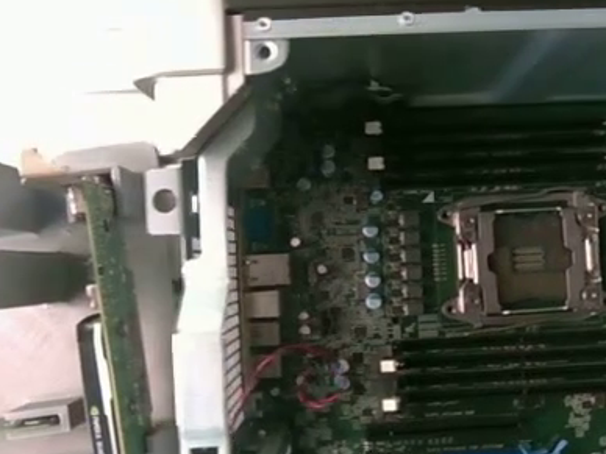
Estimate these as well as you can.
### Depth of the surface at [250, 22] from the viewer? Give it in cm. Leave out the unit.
21.9

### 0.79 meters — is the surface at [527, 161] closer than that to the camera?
yes

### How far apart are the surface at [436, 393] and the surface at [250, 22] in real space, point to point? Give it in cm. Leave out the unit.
23.3

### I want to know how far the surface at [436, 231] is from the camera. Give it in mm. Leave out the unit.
357

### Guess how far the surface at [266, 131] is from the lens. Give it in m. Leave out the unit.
0.291

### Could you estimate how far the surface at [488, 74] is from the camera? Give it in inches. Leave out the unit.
12.0

